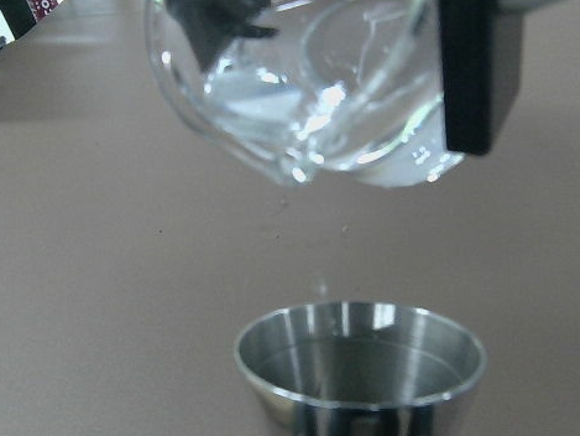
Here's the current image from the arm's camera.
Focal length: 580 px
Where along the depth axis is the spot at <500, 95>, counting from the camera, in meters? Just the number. 0.071
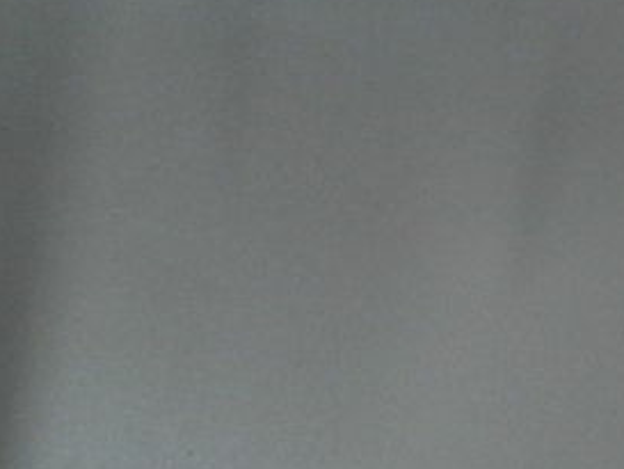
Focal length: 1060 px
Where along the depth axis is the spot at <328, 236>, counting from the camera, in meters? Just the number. 0.348
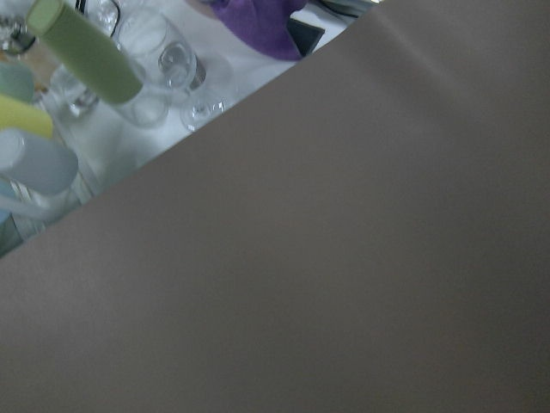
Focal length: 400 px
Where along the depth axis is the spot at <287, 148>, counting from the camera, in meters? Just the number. 0.469
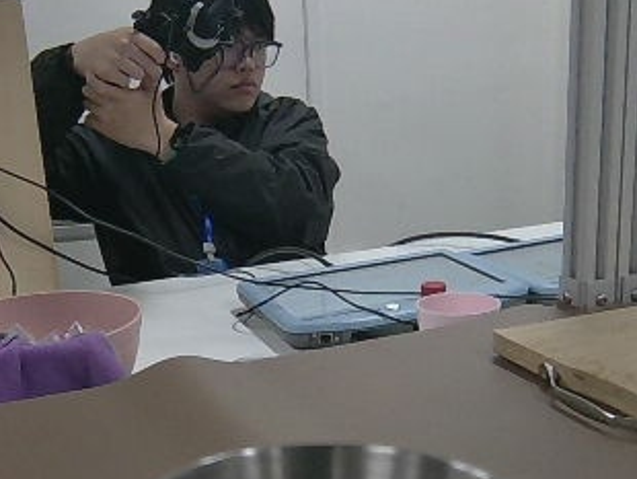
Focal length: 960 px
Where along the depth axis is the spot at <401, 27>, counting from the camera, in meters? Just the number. 2.797
